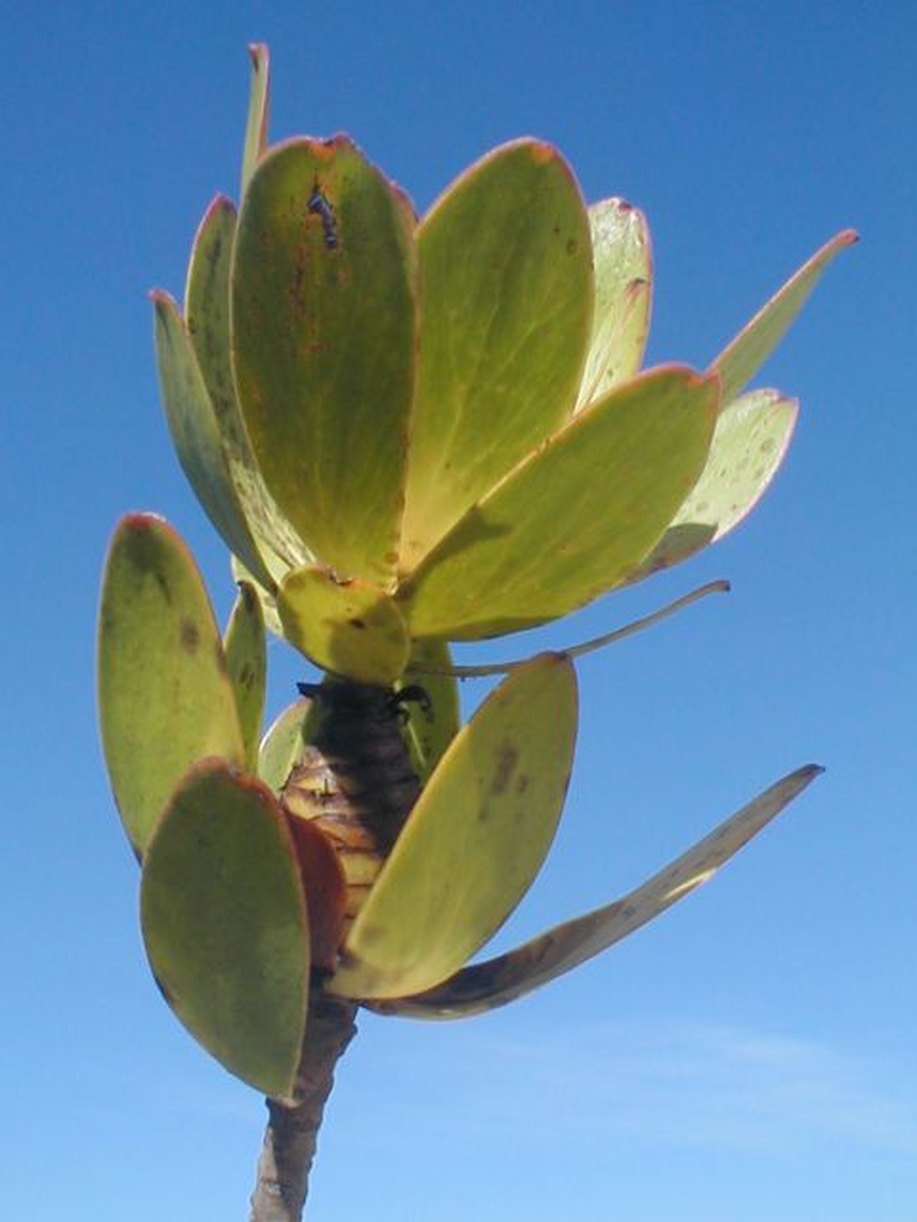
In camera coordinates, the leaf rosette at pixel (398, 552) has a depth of 0.54 metres.
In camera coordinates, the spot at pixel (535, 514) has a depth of 0.51 metres.
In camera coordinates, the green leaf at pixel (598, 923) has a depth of 0.53 metres.
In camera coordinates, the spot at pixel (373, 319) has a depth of 0.50 metres.
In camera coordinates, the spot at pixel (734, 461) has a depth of 0.60 metres.
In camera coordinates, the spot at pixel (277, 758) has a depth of 0.60 metres.
